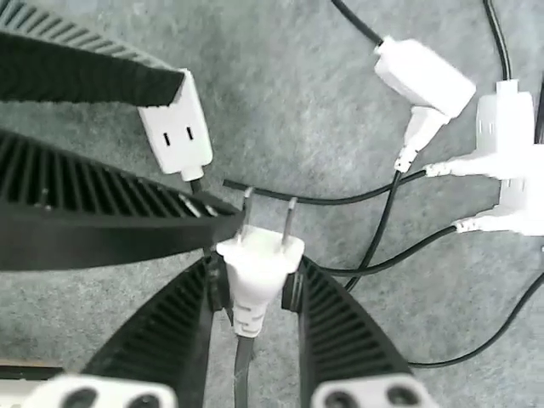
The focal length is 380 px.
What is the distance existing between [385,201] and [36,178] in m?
0.20

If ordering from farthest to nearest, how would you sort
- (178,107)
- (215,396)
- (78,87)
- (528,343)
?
1. (528,343)
2. (215,396)
3. (178,107)
4. (78,87)

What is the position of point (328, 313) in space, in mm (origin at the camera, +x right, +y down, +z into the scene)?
(13, 28, 100)

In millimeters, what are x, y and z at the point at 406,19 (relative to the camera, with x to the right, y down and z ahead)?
(73, -106, 222)

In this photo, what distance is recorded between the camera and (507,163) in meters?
0.23

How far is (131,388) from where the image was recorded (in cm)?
7.2

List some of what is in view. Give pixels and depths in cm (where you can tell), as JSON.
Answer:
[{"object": "plug", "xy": [253, 255], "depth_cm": 11.4}, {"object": "prongs", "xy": [289, 217]}]

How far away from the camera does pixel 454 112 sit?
0.21 metres

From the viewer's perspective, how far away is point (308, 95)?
0.22 meters

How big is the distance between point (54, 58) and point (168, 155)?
9.2 cm

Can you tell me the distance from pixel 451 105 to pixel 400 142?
0.126 feet

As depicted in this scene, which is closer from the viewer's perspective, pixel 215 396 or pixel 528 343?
pixel 215 396

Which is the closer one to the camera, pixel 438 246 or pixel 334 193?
pixel 334 193

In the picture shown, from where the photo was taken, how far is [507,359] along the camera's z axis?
0.30 m

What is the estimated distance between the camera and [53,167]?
0.278ft

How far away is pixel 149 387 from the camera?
2.90 inches

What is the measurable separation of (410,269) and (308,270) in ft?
0.55

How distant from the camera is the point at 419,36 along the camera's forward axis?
0.741ft
